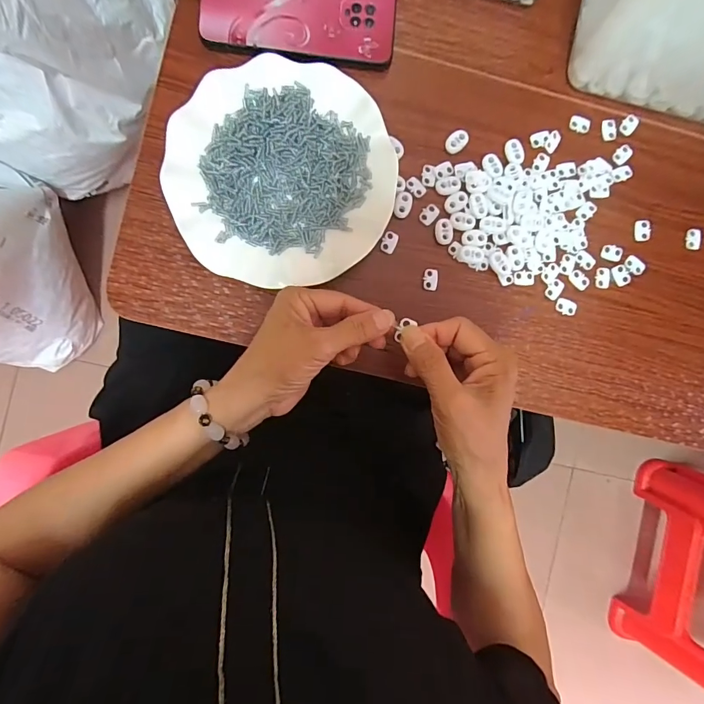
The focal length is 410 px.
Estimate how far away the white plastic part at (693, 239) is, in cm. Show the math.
Edge pixels: (693, 228), (693, 251)
Real size: about 2.1 cm
Size in the image = 251 - 228 = 23 px
Depth = focal length * real size / size in the image = 410 * 2.1 / 23 = 37.4 cm
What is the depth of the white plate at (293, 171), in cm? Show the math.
Edge pixels: (159, 174), (398, 174)
Real size: about 20.1 cm
Size in the image = 398 - 159 = 239 px
Depth = focal length * real size / size in the image = 410 * 20.1 / 239 = 34.5 cm
